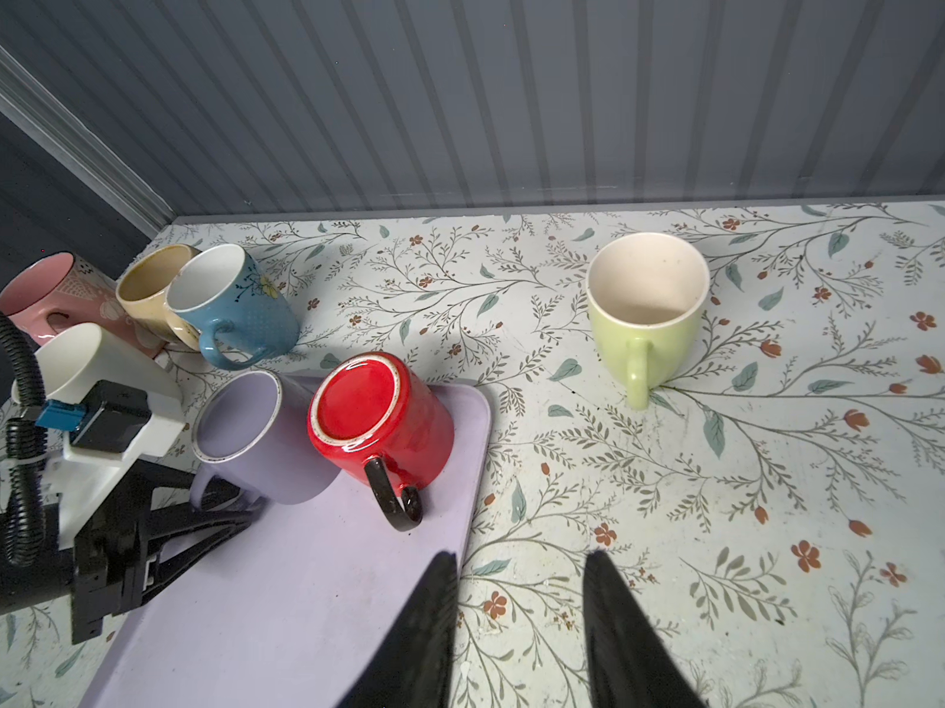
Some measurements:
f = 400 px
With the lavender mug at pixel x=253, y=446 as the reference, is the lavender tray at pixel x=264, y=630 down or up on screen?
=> Down.
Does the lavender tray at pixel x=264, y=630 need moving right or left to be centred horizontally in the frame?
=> Right.
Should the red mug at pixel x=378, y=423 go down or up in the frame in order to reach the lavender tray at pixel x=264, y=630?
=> Down.
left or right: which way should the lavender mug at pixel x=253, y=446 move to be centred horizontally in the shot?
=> Right.
